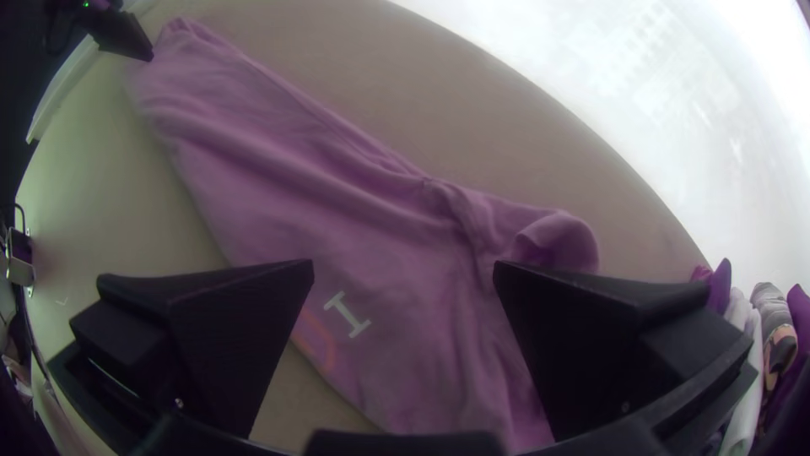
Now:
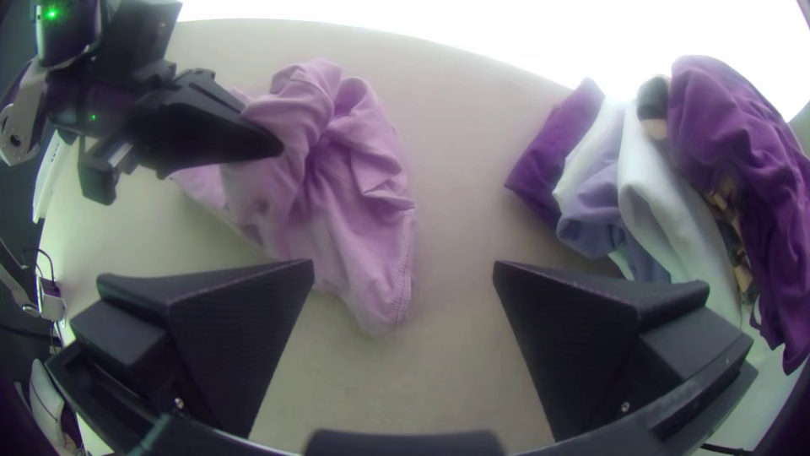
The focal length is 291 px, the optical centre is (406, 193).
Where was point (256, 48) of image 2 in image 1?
[383, 47]
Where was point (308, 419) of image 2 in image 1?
out of view
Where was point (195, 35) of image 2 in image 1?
out of view
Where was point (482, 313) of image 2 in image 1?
out of view
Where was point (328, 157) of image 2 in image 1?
hidden
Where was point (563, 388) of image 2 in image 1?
on the gripper
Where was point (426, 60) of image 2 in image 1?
[609, 178]
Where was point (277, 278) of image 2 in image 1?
on the gripper
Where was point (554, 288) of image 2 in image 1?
on the gripper
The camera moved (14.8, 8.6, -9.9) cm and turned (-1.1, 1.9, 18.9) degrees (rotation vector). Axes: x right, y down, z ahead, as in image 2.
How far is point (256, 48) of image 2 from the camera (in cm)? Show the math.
Same point in image 1: (383, 47)
Lens distortion: too large to triangulate
Depth by eye ≈ 35.8 cm
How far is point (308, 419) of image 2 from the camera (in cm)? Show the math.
Same point in image 1: out of view, so can't triangulate
Depth by eye ≈ 19.5 cm
